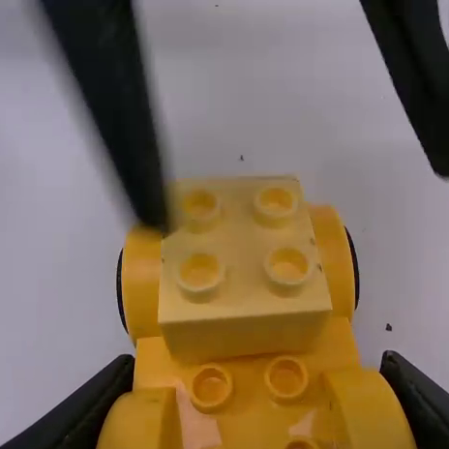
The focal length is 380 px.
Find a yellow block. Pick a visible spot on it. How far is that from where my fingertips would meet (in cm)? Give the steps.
Where the fingertips would meet: at (257, 375), depth ≈ 9.5 cm
Yellow block: at (244, 290), depth ≈ 7.4 cm
Ahead = object depth - fingertip depth = 7.4 - 9.5 = -2.1 cm
Right of the fingertips ≈ -0.3 cm
Down from the fingertips ≈ -2.4 cm
Straight-line distance = sqrt(ahead^2 + right^2 + down^2) = sqrt((-2.1)^2 + (-0.3)^2 + (-2.4)^2) = 3.2 cm
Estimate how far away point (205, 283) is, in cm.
7.5
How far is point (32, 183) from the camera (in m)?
0.160
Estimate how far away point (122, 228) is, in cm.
14.1
